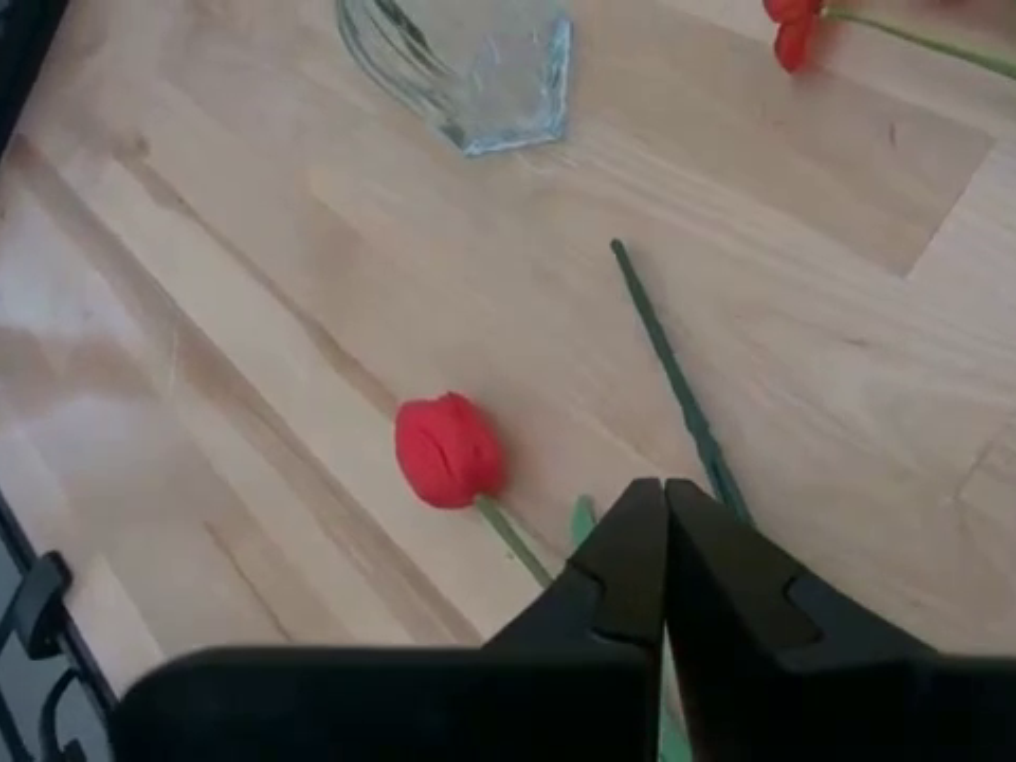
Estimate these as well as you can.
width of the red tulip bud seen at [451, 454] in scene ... 4 centimeters
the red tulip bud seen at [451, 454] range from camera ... 24 centimeters
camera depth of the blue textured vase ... 29 centimeters
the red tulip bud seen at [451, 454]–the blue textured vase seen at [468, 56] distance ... 17 centimeters
